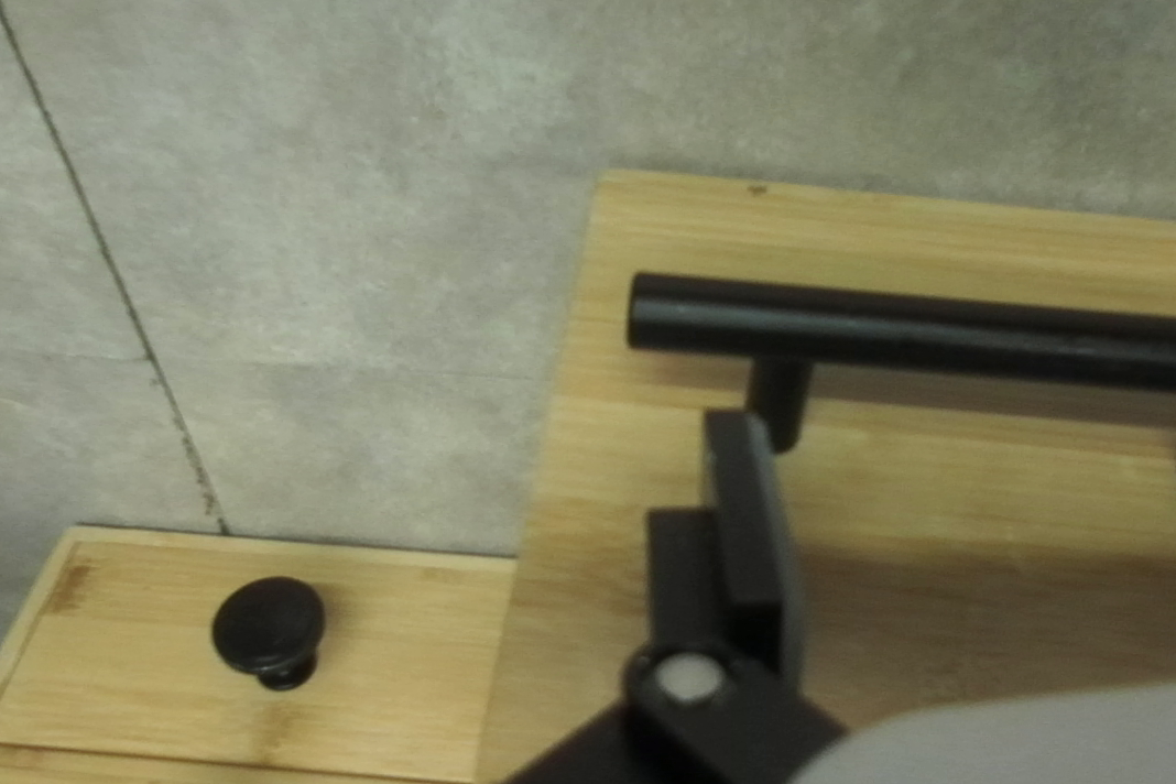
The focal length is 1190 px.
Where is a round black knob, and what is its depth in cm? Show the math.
Position in the image: (271, 614)
Edges: (256, 677), (280, 578)
Size in the image = √((280 − 256)² + (677 − 578)²) = 102 px
Actual size ≈ 3.0 cm
Distance = focal length × actual size / size in the image = 1190 × 3.0 / 102 = 35.0 cm
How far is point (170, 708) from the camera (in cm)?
34.0
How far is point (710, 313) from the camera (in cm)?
18.6
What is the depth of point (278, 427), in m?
0.34
